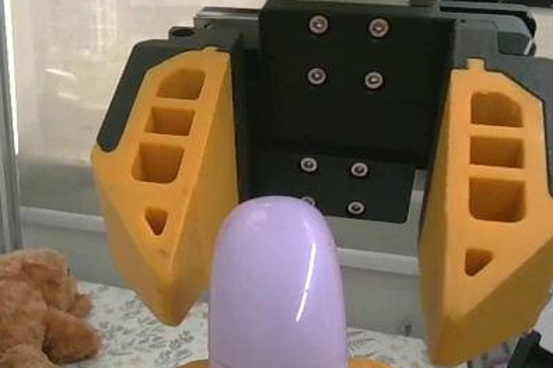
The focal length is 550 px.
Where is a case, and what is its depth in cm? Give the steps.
Pixel: (280, 342)
Endpoints: (209, 350), (347, 350)
Size in the image = 347 − 209 = 138 px
Real size ≈ 1.9 cm
Depth = focal length × real size ÷ size in the image = 550 × 1.9 ÷ 138 = 7.6 cm
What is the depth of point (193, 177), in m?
0.11
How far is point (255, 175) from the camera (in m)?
0.18
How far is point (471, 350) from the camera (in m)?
0.10
